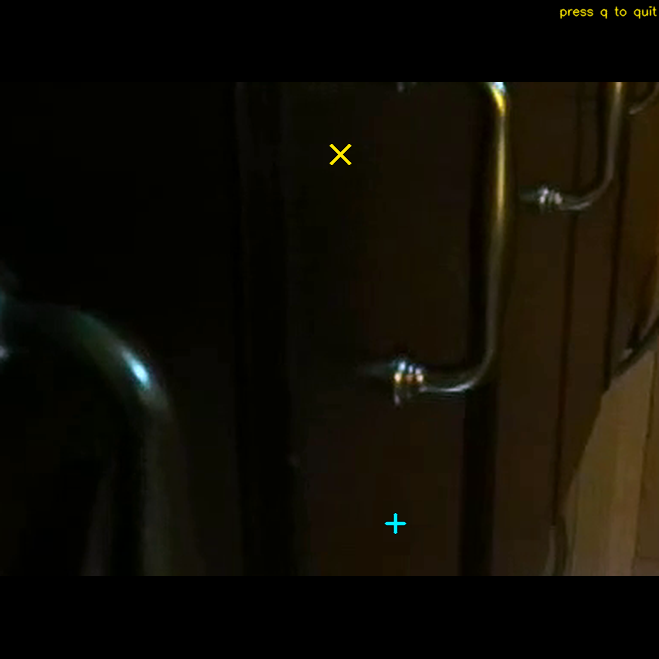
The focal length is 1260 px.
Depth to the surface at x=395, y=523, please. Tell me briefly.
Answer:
Roughly 16.5 inches from the viewpoint.
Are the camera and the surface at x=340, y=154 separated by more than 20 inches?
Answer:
No
